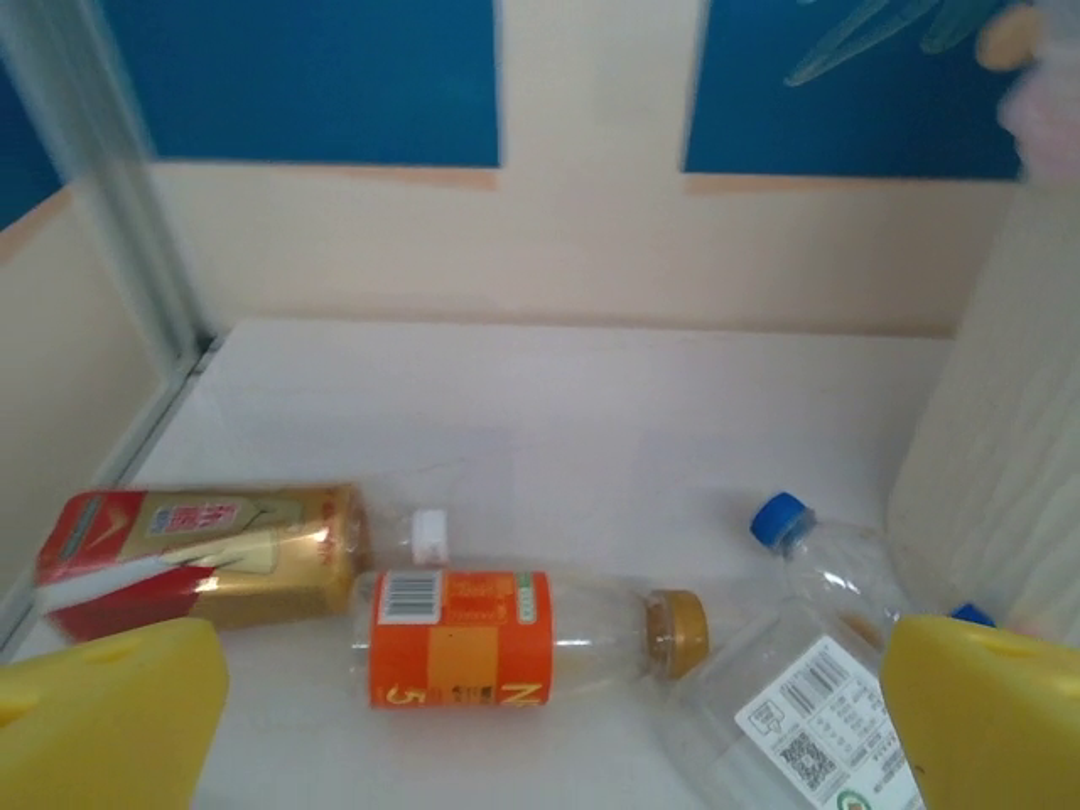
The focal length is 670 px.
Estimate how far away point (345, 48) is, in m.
0.42
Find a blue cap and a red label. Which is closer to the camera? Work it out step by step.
Blue cap: pixel (782, 510), depth ≈ 34.0 cm
Red label: pixel (459, 637), depth ≈ 27.0 cm
Depths: 27.0 < 34.0
Closer: red label
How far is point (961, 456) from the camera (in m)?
0.30
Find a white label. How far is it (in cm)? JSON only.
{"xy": [819, 724], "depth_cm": 25.1}
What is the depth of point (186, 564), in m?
0.29
